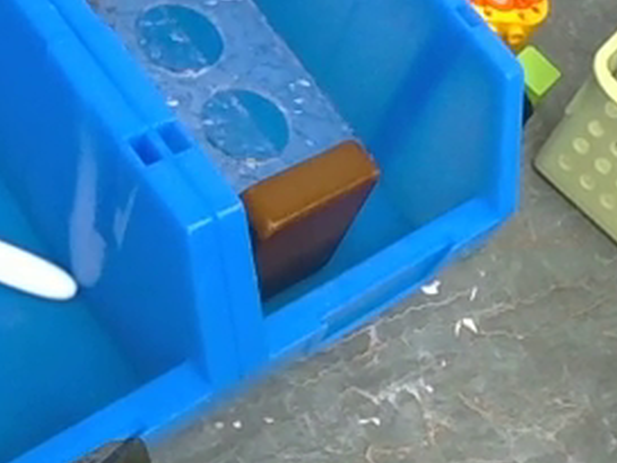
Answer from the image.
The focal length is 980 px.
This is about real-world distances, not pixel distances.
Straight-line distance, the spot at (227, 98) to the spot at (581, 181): 200 millimetres.
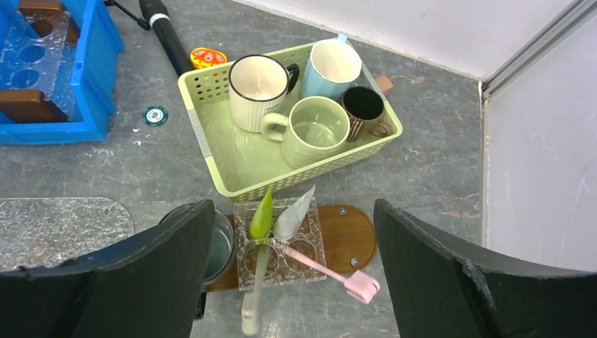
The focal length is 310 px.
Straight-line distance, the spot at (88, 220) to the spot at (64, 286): 460 millimetres.
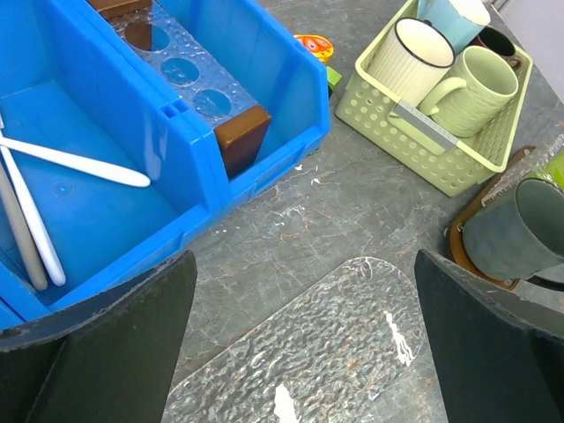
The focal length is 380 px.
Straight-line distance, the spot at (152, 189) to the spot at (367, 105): 258 millimetres.
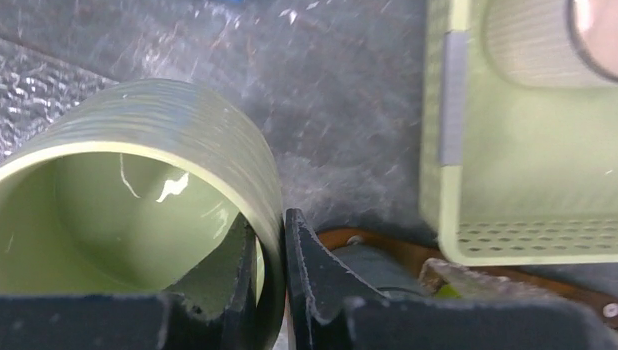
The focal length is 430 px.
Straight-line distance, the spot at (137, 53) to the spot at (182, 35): 37 millimetres.
